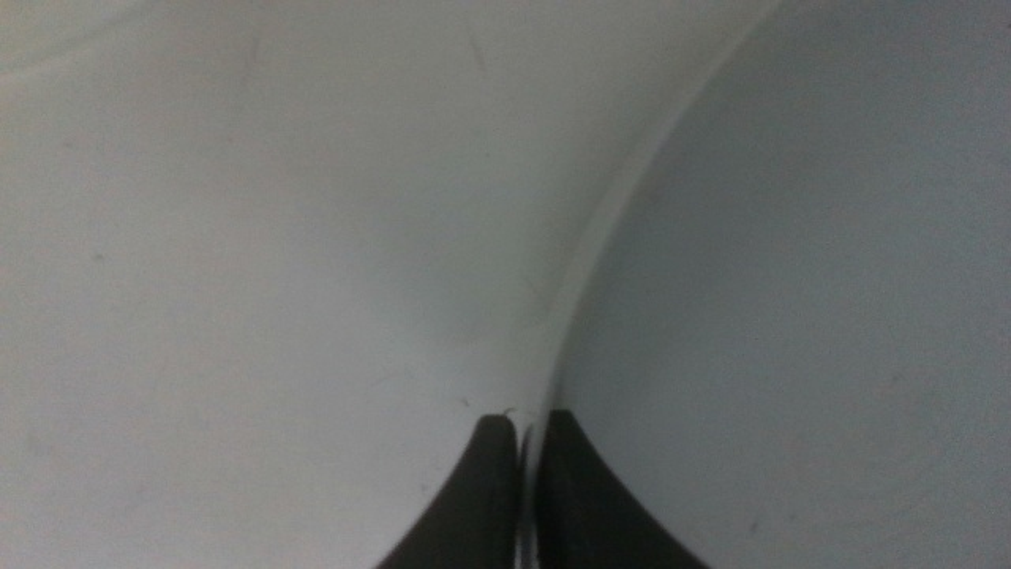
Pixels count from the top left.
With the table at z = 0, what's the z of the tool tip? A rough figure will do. Around 3 centimeters.
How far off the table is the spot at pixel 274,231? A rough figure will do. Around 0 centimeters.
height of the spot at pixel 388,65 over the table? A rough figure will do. Around 0 centimeters.
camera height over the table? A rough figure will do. Around 14 centimeters.
